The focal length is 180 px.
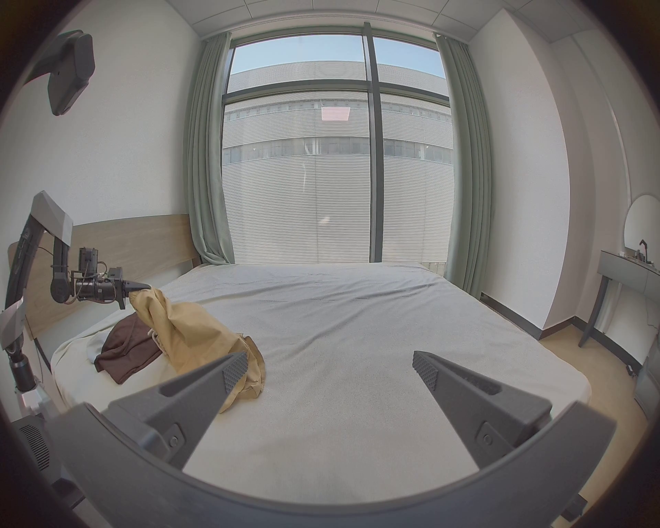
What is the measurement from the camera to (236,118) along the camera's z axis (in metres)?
1.276

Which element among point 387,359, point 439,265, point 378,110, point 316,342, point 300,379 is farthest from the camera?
point 439,265

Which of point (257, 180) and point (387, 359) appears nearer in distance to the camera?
point (387, 359)

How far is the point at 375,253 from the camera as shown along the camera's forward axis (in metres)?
1.501

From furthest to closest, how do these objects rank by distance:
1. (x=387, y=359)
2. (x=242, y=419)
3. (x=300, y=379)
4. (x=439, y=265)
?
1. (x=439, y=265)
2. (x=387, y=359)
3. (x=300, y=379)
4. (x=242, y=419)

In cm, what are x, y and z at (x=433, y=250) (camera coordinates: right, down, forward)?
(95.9, -12.8, 150.3)

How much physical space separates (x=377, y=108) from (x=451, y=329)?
5.511 ft

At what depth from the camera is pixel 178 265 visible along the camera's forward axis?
121.9 cm

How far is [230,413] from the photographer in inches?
11.24

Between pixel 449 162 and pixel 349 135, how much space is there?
946mm

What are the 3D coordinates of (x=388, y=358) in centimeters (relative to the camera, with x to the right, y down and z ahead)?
(16.7, 26.5, 45.6)

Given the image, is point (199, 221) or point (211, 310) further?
point (199, 221)

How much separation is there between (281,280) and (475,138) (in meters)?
2.038

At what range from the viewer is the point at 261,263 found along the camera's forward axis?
162.1cm

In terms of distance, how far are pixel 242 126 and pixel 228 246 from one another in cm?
114.3

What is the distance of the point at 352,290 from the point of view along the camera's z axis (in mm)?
926

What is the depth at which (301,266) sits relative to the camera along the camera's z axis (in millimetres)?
1402

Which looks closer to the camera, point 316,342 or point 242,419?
point 242,419

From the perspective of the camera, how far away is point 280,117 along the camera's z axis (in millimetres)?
1307

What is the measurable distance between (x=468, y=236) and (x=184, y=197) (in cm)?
255.6

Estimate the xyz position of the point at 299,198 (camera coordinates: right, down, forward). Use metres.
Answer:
(-0.265, -0.581, 1.504)

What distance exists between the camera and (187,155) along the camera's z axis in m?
1.141

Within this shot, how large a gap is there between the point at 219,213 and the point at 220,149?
640mm
